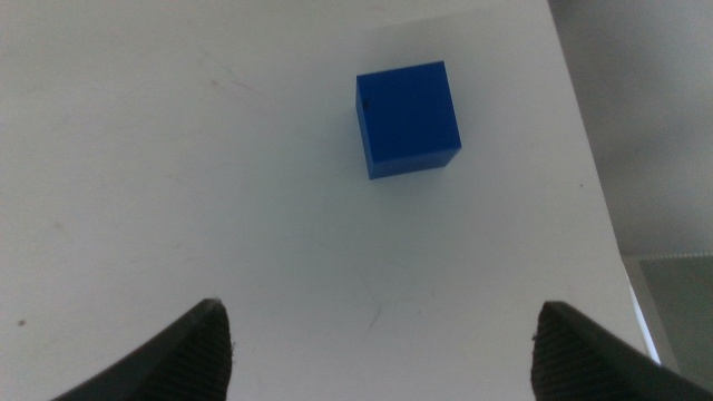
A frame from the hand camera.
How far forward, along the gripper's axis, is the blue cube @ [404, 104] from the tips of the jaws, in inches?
6.7

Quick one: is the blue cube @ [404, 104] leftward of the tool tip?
no

